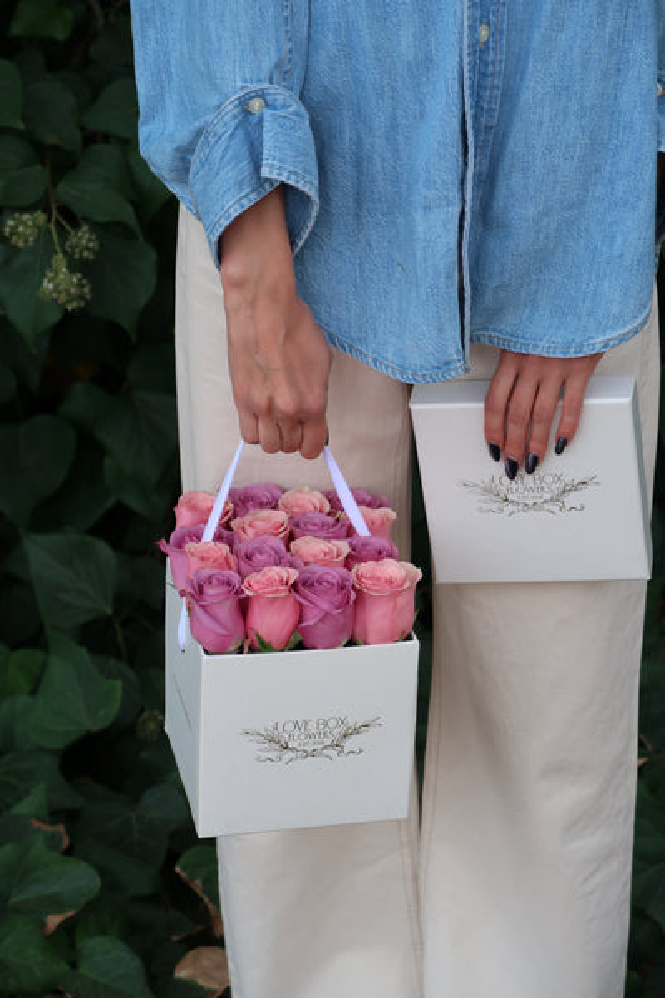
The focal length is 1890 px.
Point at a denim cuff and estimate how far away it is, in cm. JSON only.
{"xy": [256, 162], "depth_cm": 131.9}
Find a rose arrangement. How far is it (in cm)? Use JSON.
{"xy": [290, 571], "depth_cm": 134.9}
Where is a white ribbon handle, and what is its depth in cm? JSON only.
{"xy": [221, 504], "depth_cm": 141.6}
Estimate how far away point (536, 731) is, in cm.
155.3
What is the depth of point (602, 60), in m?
1.345
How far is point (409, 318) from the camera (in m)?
1.396
